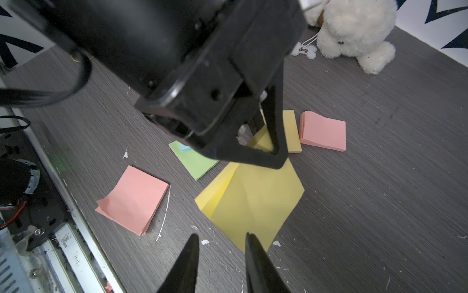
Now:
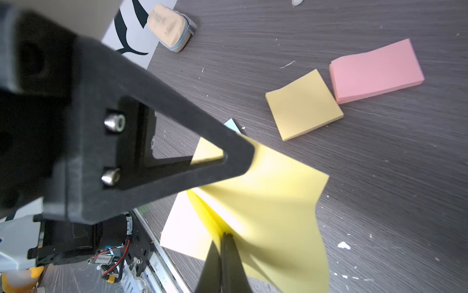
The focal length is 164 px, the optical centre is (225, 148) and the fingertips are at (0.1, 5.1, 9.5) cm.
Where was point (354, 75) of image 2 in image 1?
[315, 128]
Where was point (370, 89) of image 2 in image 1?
[320, 141]
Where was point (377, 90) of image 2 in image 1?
[323, 144]
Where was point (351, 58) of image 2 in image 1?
[316, 116]
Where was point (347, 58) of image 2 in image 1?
[315, 114]
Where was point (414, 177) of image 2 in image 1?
[326, 206]
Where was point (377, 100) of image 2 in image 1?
[321, 151]
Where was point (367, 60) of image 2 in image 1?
[324, 122]
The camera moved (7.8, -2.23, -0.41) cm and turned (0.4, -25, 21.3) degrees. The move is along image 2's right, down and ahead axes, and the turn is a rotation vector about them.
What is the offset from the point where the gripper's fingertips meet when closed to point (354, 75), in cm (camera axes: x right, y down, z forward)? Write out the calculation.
Match in image 1: (315, 128)
Lens distortion: small
Corrected for the turn = (315, 128) rotated by (-0.4, 25, -21.3) degrees = (422, 58)
Shift in x = 422 - 354 = 68 px
Pixels from centre = 422 - 225 = 197 px
Depth = (focal length * move right - pixels from centre * move ahead) / shift = (164 * 7.8 - 197 * (-0.41)) / 68 = (1279.2 - (-80.77)) / 68 = 1359.97 / 68 = 20.0 cm
Right of the camera ~ 15.8 cm
Down from the camera ~ -8.3 cm
From the fingertips = (right, down, depth) - fingertips = (15.8, -8.3, 20.0) - (0.1, 5.1, 9.5) = (15.7, -13.4, 10.5) cm
Is that point where the fingertips would close? no
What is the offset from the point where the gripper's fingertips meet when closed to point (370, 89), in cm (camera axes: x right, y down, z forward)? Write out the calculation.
Match in image 1: (320, 141)
Lens distortion: small
Corrected for the turn = (320, 141) rotated by (-0.4, 25, -21.3) degrees = (441, 71)
Shift in x = 441 - 370 = 71 px
Pixels from centre = 441 - 225 = 216 px
Depth = (focal length * move right - pixels from centre * move ahead) / shift = (164 * 7.8 - 216 * (-0.41)) / 71 = (1279.2 - (-88.56)) / 71 = 1367.76 / 71 = 19.3 cm
Right of the camera ~ 17.1 cm
Down from the camera ~ -6.4 cm
From the fingertips = (right, down, depth) - fingertips = (17.1, -6.4, 19.3) - (0.1, 5.1, 9.5) = (17.0, -11.5, 9.8) cm
Is that point where the fingertips would close? no
